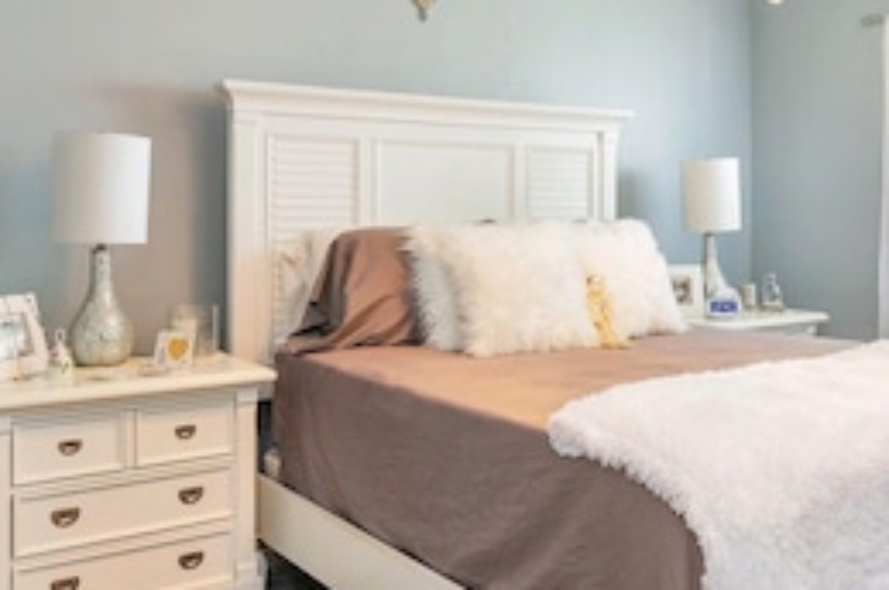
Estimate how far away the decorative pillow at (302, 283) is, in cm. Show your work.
Edge pixels: (319, 229), (272, 345)
True span ≈ 42.3 cm
Apparent span = √((319 - 272)² + (345 - 229)²) = 125 px
Focal length ≈ 940 px
Distance = focal length × true span / apparent span = 940 × 42.3 / 125 = 318.1 cm
